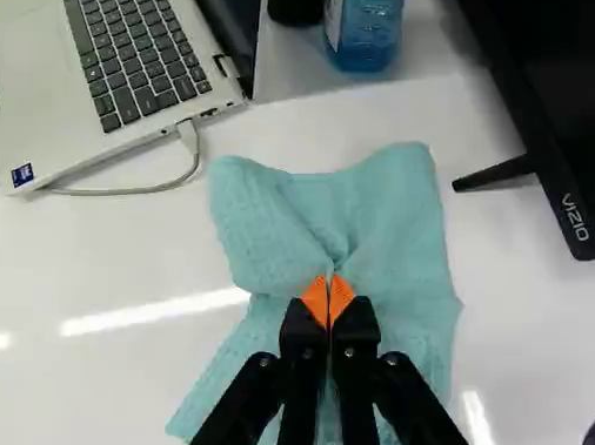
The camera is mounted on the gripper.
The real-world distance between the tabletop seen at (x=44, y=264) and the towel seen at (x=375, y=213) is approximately 10.7 in.
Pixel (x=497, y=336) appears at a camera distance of 7.7 in.
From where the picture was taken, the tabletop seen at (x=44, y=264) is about 9.6 in away.
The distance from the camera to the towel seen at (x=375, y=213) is 8.5 in.
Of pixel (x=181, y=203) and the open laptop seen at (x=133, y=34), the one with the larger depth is the open laptop seen at (x=133, y=34).
